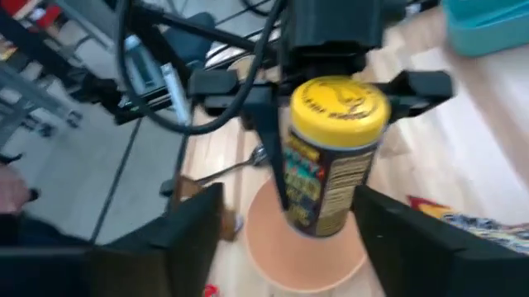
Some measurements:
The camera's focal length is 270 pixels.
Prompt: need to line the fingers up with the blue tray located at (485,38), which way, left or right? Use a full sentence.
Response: To reach the blue tray located at (485,38), the hand has to go right.

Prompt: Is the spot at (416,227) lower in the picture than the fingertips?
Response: Yes.

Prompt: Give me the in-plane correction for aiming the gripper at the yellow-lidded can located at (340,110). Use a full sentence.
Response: The lateral and vertical move bringing the gripper in line with the yellow-lidded can located at (340,110) is 1.0 inches right and 1.1 inches up.

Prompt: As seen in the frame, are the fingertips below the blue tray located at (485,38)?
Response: Yes.

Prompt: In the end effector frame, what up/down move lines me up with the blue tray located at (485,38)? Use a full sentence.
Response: In the gripper frame, the vertical correction needed to align with the blue tray located at (485,38) is 2.8 inches up.

